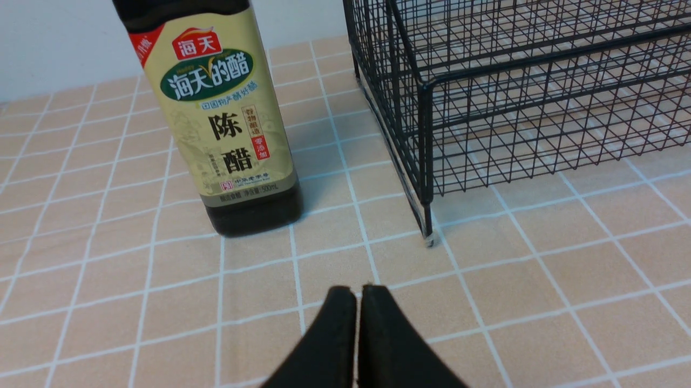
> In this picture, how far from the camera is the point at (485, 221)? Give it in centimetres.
32.4 cm
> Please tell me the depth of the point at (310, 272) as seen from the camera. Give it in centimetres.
30.9 cm
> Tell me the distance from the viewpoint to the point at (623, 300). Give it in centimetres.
26.8 cm
